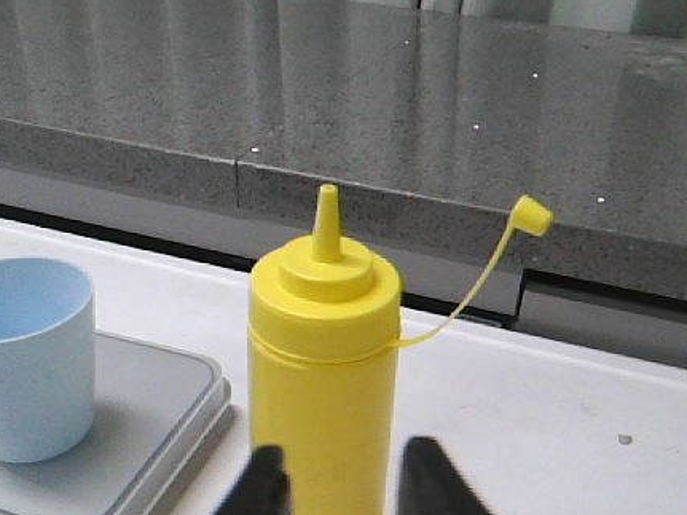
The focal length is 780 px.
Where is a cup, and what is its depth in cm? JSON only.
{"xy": [8, 324], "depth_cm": 39.4}
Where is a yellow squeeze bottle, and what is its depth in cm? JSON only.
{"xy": [324, 308], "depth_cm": 29.2}
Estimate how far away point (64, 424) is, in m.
0.39
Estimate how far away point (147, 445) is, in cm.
40.7
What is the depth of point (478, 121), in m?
0.69
